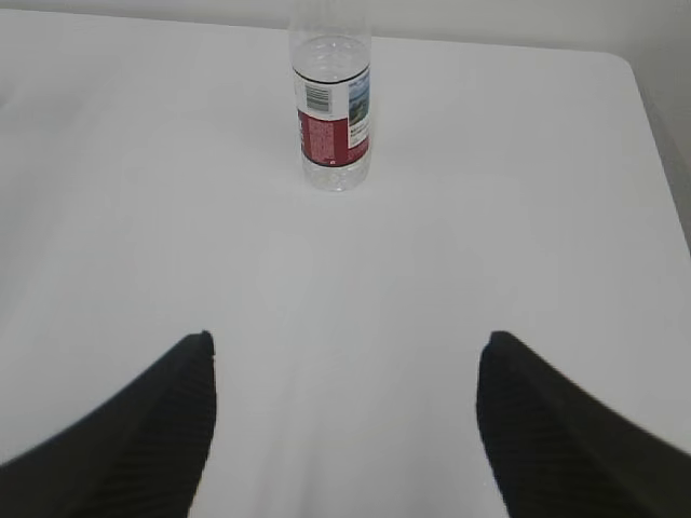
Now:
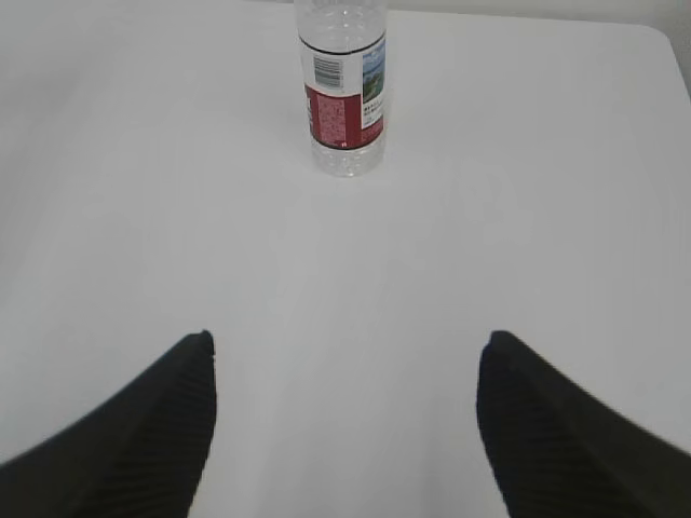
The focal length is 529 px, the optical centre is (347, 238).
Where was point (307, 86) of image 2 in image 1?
[299, 111]
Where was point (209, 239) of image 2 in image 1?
[209, 248]
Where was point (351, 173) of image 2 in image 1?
[339, 188]
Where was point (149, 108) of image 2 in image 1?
[151, 127]
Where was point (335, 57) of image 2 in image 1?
[324, 86]
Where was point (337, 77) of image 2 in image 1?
[326, 103]
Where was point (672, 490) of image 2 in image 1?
on the gripper
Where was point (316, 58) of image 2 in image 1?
[308, 87]
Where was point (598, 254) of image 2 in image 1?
[562, 262]
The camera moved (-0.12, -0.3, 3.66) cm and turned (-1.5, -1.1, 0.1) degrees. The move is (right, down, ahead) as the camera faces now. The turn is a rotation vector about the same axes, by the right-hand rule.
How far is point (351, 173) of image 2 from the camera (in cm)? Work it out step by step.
In image 1: (339, 188)
Lens distortion: small
Corrected for the turn = (339, 188) rotated by (1.5, 1.1, -0.1) degrees = (349, 174)
Shift in x = 349 - 351 = -2 px, too small to triangulate
Depth ≈ 42.1 cm
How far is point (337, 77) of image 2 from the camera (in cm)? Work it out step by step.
In image 1: (326, 103)
Lens distortion: small
Corrected for the turn = (326, 103) rotated by (1.5, 1.1, -0.1) degrees = (336, 88)
Shift in y = 88 - 77 = 11 px
Pixels from centre = 88 - 238 = -150 px
Depth = (focal length × move down - pixels from centre × move ahead) / shift = (529 × (-0.3) - (-150) × 3.66) / 11 = (-158.7 - (-549)) / 11 = 390.3 / 11 = 35.5 cm
